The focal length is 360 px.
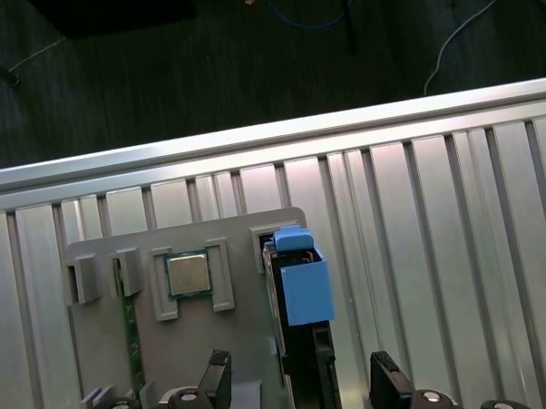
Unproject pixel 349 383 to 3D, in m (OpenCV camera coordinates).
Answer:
(0.067, 0.157, 0.310)

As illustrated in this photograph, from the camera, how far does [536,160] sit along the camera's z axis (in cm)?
33.0

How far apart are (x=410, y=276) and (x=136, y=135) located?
3.249 ft

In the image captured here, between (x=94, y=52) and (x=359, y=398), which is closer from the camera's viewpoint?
(x=359, y=398)

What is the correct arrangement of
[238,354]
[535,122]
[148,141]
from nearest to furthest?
[238,354] → [535,122] → [148,141]

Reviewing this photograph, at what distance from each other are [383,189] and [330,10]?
1.045 metres

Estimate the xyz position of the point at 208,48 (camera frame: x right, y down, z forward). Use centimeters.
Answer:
(-20.4, -49.1, 113.1)

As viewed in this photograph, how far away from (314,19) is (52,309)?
3.742 feet

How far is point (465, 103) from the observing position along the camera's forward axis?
329mm

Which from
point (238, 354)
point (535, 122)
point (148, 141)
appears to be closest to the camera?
point (238, 354)

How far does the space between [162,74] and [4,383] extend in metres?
0.996

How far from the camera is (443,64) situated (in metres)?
1.157

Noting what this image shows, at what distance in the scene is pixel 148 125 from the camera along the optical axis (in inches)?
43.44

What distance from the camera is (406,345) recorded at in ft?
1.032

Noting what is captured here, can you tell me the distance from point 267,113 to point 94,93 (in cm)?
53.6

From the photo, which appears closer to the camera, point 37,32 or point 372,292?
point 372,292

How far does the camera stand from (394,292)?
0.317m

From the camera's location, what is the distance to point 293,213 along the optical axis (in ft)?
1.025

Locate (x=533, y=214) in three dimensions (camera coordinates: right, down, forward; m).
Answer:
(0.241, 0.009, 0.325)

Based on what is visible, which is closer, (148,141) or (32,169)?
(32,169)

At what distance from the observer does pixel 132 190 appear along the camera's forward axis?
1.028 feet

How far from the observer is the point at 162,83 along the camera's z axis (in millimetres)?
1116

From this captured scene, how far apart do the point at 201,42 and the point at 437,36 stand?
2.517 ft
